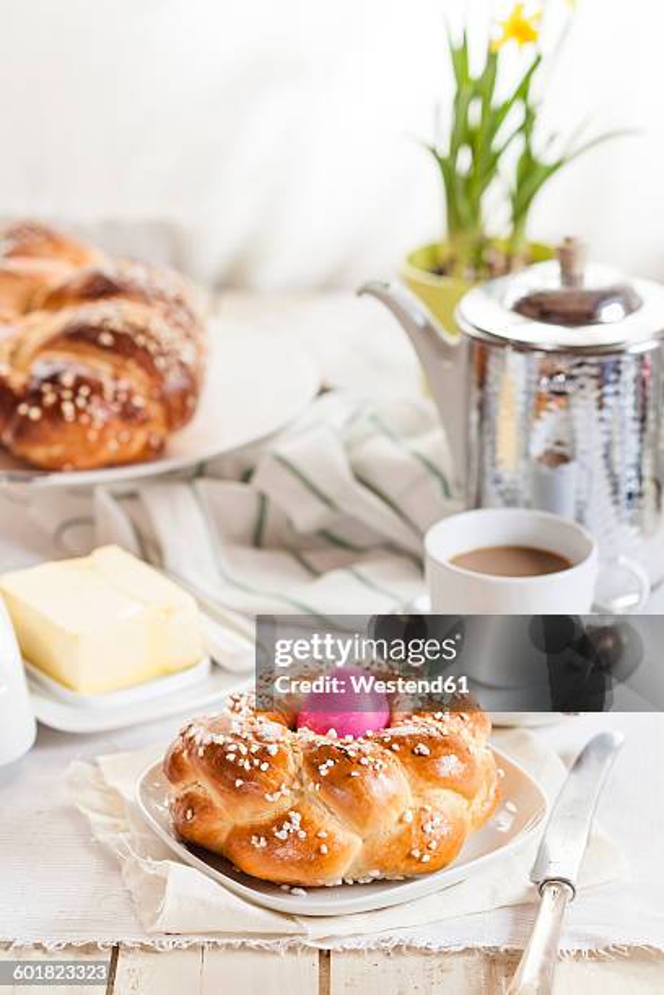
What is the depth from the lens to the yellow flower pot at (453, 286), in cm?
161.7
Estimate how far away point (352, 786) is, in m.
1.085
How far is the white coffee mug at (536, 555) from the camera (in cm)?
122.2
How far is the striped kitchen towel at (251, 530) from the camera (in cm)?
143.9
